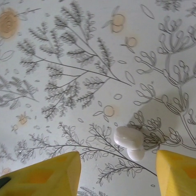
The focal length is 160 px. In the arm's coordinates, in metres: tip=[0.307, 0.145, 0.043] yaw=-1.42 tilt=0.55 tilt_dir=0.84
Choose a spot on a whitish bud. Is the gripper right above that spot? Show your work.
Whitish bud: pixel (128, 138)
Where the gripper would land: (128, 148)
Error right in the image: about 0.000 m
Error up in the image: about 0.007 m
Image right, in the arm's axes = (cos(yaw), sin(yaw)) = (cos(-1.42), sin(-1.42)) = (0.150, -0.989)
Image up, in the arm's axes = (-sin(yaw), cos(yaw)) = (0.989, 0.150)
Move = error right * image right + error up * image up = 0.000 * (0.150, -0.989) + 0.007 * (0.989, 0.150) = (0.007, 0.001) m
Target = tip + move = (0.307, 0.145) + (0.007, 0.001) = (0.314, 0.146) m
Distance to move = sqrt(0.007^2 + 0.001^2) = 0.007 m
Lined up (within 0.02 m)? 0.007 < 0.02, so yes
